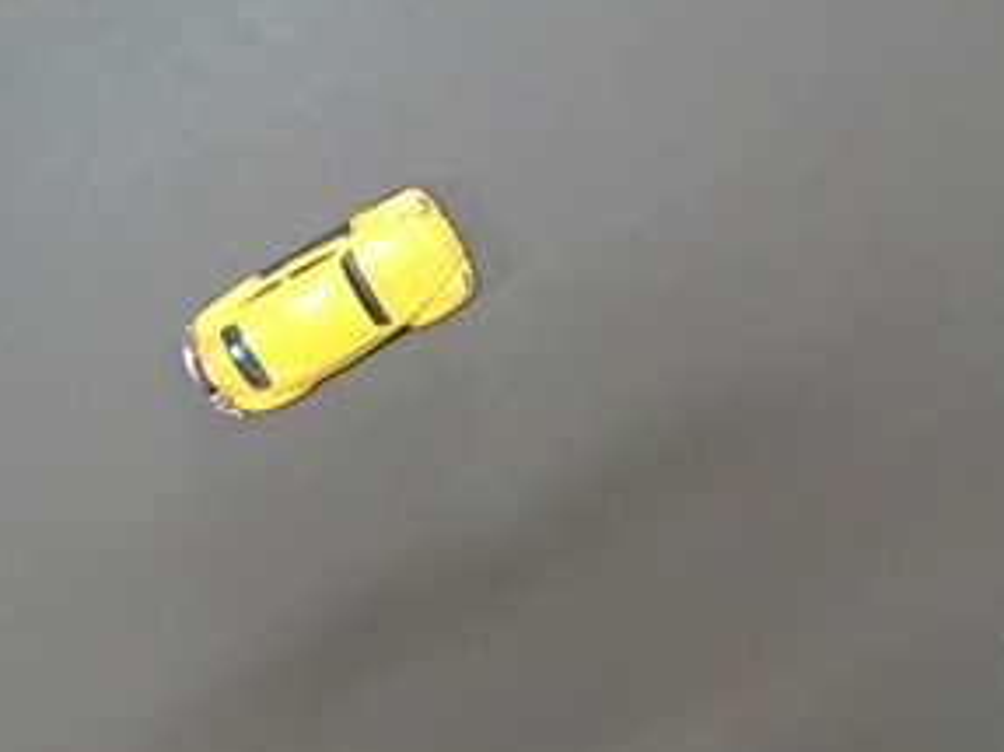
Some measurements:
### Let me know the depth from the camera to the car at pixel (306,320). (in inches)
19.1 inches

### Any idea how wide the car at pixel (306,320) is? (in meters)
0.046 meters

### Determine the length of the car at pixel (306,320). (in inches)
4.3 inches

